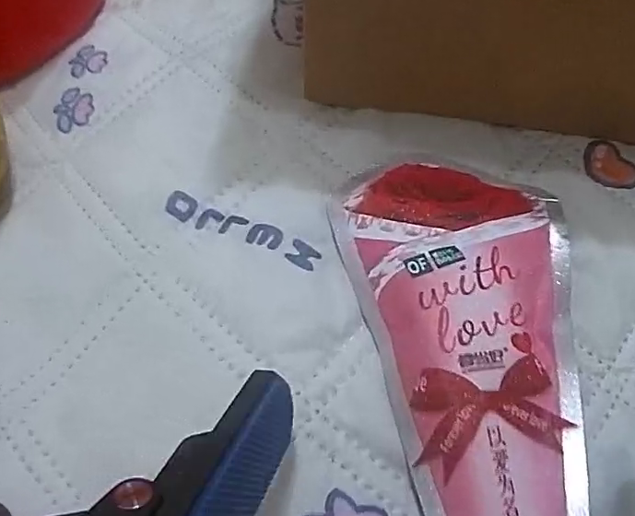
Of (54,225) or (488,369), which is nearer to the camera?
(488,369)

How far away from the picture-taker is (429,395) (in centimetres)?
13.4

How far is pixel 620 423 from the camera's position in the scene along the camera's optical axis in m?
0.132

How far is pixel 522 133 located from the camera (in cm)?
18.2

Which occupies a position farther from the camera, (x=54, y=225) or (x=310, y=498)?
(x=54, y=225)

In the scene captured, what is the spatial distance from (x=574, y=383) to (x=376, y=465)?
56mm

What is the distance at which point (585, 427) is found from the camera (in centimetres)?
13.2

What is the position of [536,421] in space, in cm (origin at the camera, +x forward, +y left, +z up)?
(12.7, -5.2, -4.1)

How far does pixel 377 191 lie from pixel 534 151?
2.24 inches

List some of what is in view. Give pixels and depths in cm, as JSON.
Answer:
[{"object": "open cardboard box", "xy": [592, 17], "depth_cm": 13.4}]

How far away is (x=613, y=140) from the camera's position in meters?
0.178

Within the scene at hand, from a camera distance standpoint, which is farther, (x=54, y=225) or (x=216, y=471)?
(x=54, y=225)

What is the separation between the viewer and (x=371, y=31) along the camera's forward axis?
15.9 centimetres

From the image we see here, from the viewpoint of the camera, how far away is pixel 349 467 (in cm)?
13.2

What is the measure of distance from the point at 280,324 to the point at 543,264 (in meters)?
0.075

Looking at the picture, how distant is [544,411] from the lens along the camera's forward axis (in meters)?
0.128

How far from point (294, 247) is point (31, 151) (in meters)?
0.109

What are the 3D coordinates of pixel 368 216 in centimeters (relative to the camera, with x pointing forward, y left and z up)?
(16.4, -1.5, 1.2)
